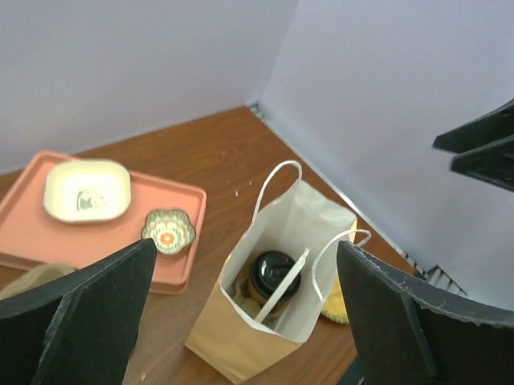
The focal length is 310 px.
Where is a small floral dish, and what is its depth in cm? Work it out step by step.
Pixel: (168, 231)
Opposite edges: (149, 212), (188, 246)
Size in the image = sqrt((188 - 149)^2 + (246 - 212)^2) = 52 px
Real size ≈ 9.9 cm
Depth = focal length * real size / size in the image = 310 * 9.9 / 52 = 59.0 cm
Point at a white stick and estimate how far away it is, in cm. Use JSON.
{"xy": [282, 286], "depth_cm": 48.8}
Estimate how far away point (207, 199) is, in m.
0.729
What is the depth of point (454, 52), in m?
0.639
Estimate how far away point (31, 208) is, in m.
0.560
